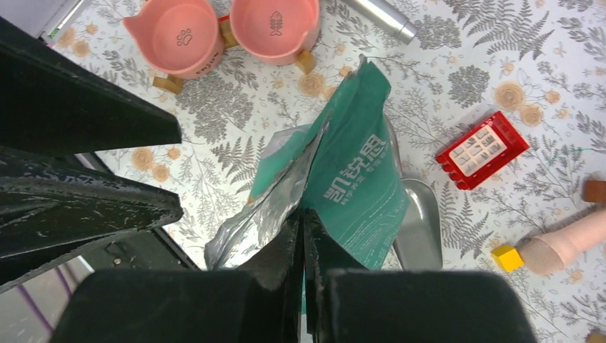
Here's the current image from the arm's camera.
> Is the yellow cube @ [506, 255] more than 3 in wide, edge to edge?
Nope.
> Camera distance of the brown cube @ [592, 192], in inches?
16
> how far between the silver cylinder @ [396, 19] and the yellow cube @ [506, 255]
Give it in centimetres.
36
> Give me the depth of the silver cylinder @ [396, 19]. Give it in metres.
0.44
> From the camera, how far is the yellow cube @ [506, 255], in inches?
17
